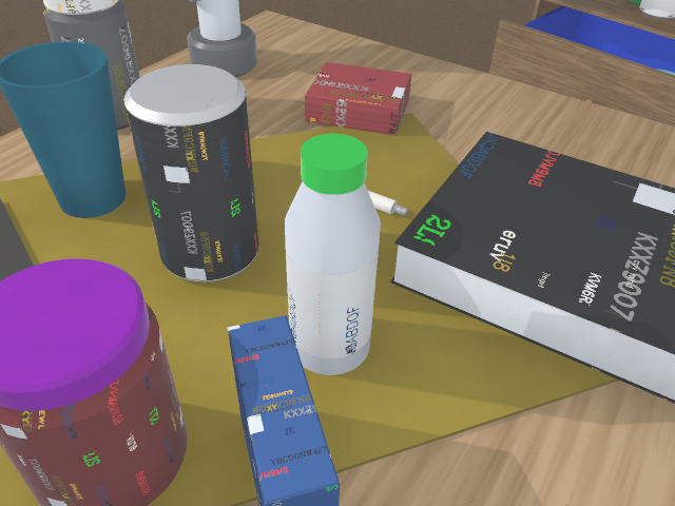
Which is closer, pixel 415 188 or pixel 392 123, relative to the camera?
pixel 415 188

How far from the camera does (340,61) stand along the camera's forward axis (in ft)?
2.132

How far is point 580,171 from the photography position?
437 mm

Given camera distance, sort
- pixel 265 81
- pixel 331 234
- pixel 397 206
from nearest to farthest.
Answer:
pixel 331 234 → pixel 397 206 → pixel 265 81

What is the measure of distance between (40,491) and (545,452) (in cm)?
23.9

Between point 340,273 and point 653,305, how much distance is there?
7.20 inches

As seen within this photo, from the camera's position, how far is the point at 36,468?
239 mm

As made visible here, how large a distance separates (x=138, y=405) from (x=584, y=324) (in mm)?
236

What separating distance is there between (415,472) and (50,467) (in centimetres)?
16.6

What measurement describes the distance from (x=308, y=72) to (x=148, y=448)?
1.517ft

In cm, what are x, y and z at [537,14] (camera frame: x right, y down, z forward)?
(36.4, -43.5, 110.6)

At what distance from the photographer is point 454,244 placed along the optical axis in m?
0.374

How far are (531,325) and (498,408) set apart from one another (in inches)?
2.25

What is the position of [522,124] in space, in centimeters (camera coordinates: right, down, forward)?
(17.0, -11.8, 55.9)

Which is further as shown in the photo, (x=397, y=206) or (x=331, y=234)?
(x=397, y=206)

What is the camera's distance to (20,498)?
0.286m

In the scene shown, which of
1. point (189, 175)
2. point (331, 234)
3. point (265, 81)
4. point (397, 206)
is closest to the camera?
point (331, 234)

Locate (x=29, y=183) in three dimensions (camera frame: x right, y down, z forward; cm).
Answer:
(-23.9, -5.3, 47.0)

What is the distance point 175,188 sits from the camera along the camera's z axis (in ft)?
1.117

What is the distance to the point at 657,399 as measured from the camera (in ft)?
1.110

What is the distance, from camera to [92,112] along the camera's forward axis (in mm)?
389

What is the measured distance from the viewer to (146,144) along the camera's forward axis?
328 mm

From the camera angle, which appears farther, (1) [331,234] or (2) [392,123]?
(2) [392,123]
